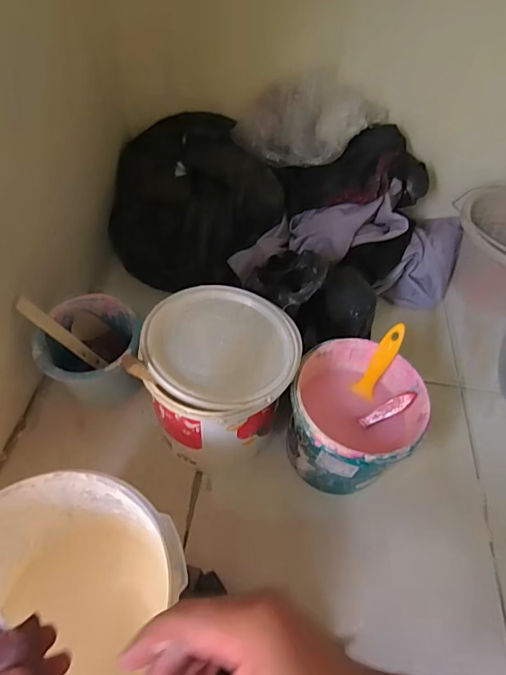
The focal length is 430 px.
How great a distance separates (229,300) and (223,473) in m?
0.243

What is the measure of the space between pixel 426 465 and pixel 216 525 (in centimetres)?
31.0

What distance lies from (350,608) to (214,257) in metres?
0.534

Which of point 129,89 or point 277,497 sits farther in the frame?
point 129,89

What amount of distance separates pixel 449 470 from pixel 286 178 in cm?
53.6

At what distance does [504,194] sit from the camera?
77.0 cm

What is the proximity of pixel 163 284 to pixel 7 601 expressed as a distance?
468 mm

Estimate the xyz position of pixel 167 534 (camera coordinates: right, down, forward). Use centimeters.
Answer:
(-7.5, 17.2, 37.4)

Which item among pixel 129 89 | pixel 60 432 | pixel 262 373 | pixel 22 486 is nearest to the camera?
pixel 22 486

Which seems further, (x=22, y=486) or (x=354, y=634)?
(x=354, y=634)

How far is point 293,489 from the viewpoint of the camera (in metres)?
0.579

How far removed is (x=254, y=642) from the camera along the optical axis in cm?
20.0

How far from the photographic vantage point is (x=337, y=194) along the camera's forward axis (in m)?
0.720

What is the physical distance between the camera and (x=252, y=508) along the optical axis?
0.566m

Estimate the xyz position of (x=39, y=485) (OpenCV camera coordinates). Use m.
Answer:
(-0.196, 0.135, 0.393)

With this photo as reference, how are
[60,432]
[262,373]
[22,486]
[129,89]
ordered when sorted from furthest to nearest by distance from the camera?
[129,89], [60,432], [262,373], [22,486]

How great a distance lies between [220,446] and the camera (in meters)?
0.602

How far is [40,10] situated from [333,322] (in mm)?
544

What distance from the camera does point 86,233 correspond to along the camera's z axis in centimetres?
68.6

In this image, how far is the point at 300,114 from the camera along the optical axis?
68.7cm

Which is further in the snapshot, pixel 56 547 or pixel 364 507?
pixel 364 507

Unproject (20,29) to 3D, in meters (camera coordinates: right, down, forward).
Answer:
(-0.265, -0.351, 0.489)

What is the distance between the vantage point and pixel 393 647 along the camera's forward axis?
48.5cm
